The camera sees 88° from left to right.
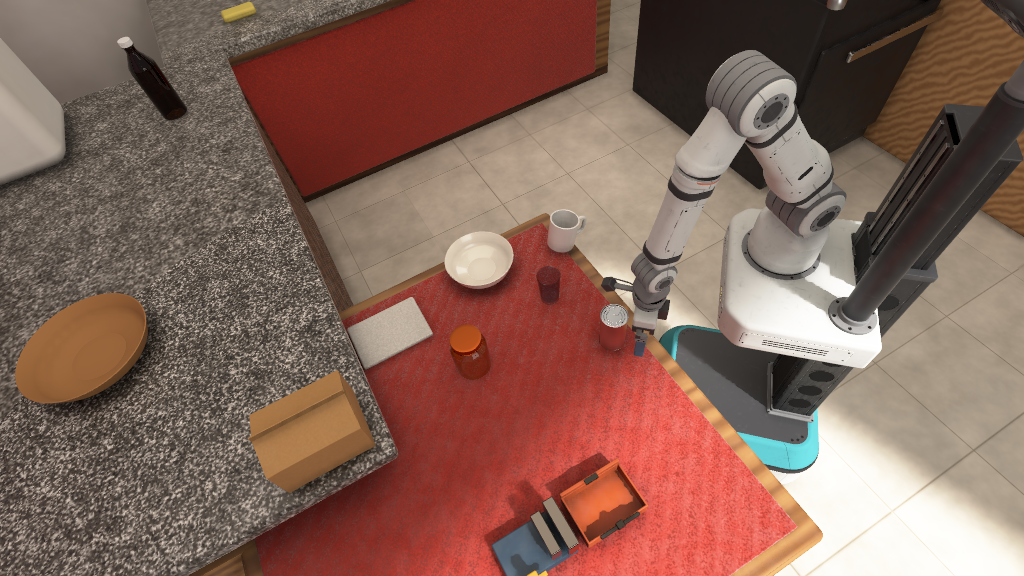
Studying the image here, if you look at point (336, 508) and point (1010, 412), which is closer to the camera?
point (336, 508)

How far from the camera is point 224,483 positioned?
1039mm

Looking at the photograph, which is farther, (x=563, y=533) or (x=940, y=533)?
(x=940, y=533)

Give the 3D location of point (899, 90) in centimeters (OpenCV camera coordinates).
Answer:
(174.9, -89.2, 241.9)

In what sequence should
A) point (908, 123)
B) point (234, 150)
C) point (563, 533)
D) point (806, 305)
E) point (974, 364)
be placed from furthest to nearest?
point (908, 123), point (974, 364), point (234, 150), point (806, 305), point (563, 533)

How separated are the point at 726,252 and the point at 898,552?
1.18 m

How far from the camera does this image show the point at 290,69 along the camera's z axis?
228.6cm

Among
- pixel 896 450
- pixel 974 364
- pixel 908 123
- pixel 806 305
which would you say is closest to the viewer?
pixel 806 305

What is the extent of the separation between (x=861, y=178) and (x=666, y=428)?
2058 millimetres

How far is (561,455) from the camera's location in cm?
116.0

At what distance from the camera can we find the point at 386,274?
2472mm

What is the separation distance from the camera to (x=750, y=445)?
1.62 metres

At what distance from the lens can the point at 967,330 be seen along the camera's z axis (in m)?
2.03

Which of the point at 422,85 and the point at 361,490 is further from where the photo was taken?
the point at 422,85

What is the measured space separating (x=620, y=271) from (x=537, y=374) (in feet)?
3.88

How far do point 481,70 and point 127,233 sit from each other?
1837 millimetres

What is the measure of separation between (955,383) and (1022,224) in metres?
0.86

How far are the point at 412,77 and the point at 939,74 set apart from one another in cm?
230.1

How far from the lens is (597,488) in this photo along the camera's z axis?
3.627 feet

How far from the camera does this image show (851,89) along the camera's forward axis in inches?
88.85

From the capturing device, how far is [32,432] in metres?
1.15

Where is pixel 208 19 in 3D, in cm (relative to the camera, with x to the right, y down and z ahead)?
(-123.3, -109.1, 217.8)

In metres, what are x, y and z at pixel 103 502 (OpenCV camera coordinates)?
(-0.793, 0.417, 1.041)
